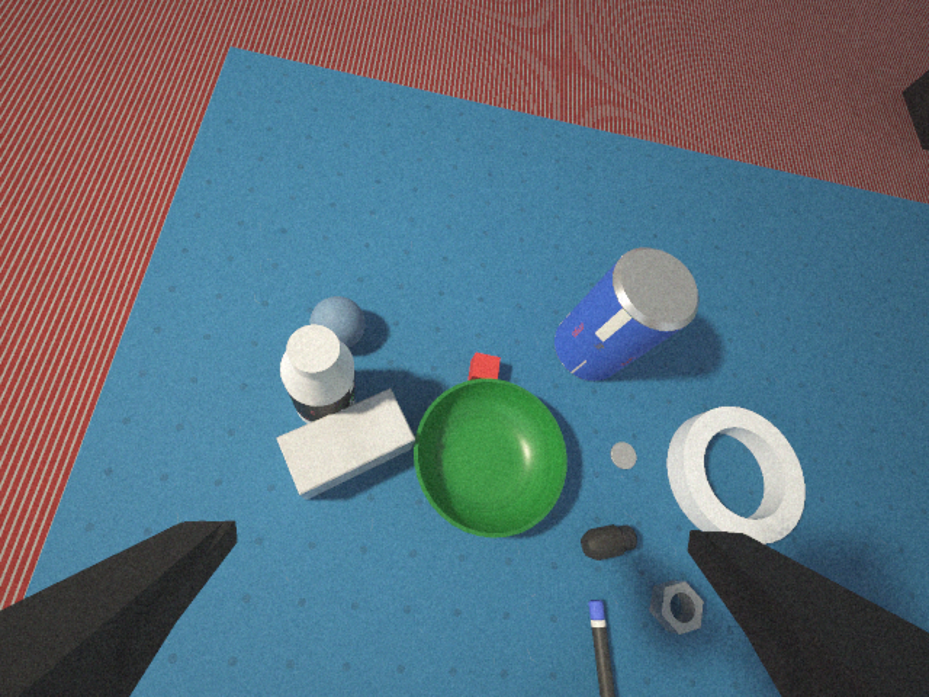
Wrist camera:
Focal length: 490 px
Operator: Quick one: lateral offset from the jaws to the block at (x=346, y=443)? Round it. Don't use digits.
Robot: left by eight centimetres
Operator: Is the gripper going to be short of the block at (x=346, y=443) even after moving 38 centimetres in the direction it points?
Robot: no
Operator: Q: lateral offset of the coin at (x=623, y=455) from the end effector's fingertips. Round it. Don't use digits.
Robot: right by thirteen centimetres
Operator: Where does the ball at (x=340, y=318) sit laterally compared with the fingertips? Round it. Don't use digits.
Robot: left by ten centimetres
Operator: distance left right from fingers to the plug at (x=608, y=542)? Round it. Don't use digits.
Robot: right by eleven centimetres
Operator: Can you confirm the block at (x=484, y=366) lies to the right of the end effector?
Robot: yes
